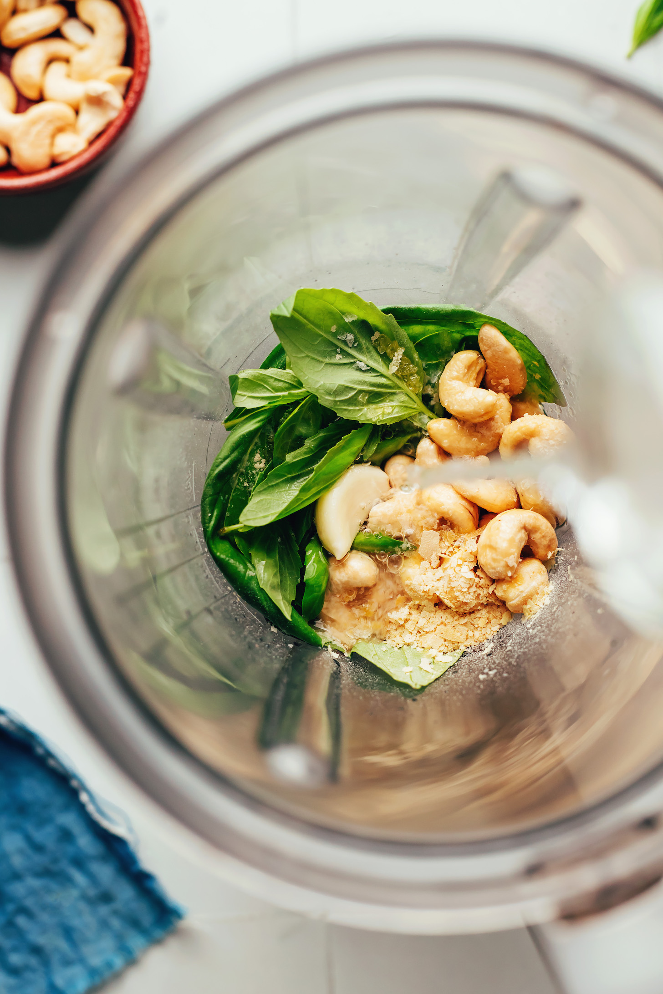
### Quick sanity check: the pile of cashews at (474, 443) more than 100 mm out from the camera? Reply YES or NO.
YES

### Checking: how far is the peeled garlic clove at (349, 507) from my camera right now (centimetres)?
~26.7 cm

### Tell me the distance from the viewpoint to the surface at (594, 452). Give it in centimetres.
~24.7 cm

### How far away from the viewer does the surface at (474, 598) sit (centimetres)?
~26.2 cm

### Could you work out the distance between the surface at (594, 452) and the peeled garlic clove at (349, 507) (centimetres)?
~7.0 cm

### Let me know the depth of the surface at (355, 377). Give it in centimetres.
~25.6 cm

